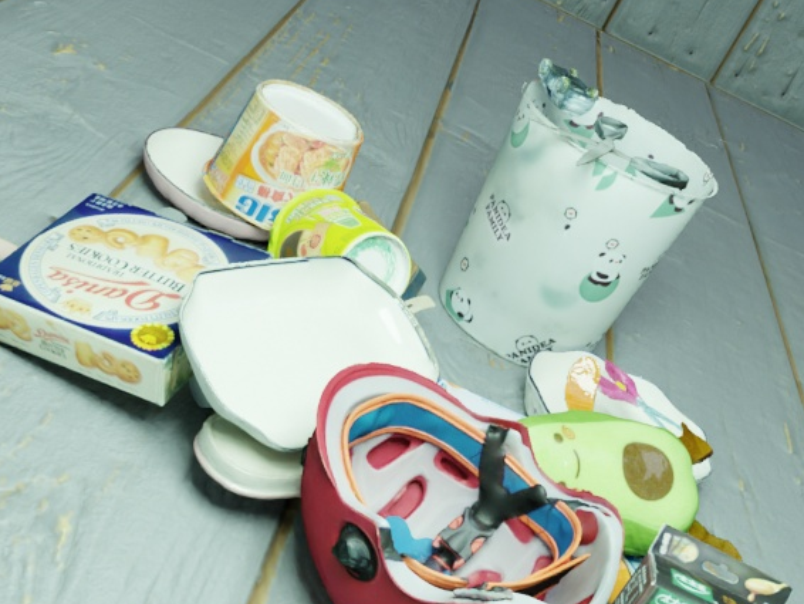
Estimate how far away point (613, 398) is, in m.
1.286
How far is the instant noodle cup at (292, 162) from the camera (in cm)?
134.4
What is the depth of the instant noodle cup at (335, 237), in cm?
125.1
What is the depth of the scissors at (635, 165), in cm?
126.9
